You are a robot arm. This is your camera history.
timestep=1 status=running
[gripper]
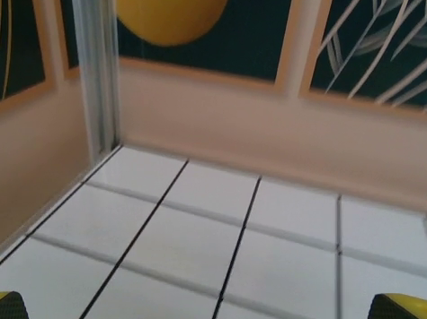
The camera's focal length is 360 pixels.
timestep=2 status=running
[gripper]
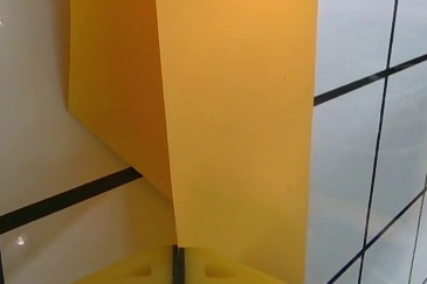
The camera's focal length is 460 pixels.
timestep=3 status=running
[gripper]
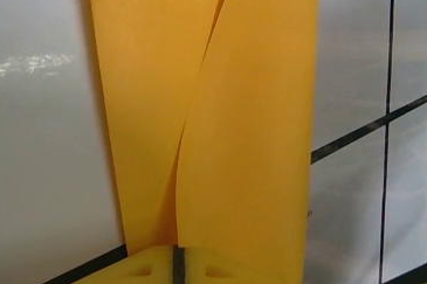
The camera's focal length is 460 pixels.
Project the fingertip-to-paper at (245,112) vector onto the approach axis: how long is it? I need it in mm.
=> 25 millimetres.
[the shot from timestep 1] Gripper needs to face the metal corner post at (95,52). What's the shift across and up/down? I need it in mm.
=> Left by 129 millimetres, up by 17 millimetres.
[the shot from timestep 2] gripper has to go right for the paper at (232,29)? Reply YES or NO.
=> YES.
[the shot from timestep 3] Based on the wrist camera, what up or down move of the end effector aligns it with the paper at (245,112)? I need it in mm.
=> Up by 23 millimetres.
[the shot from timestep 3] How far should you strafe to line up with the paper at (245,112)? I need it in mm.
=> Right by 15 millimetres.
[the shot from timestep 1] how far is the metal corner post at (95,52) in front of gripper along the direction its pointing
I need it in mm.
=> 416 millimetres.
